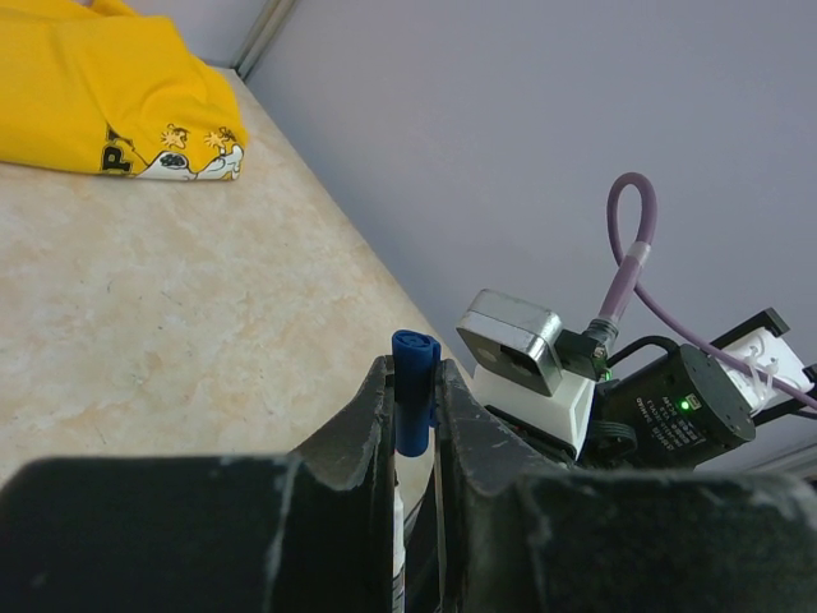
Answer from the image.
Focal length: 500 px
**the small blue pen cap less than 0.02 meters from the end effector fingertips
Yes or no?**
yes

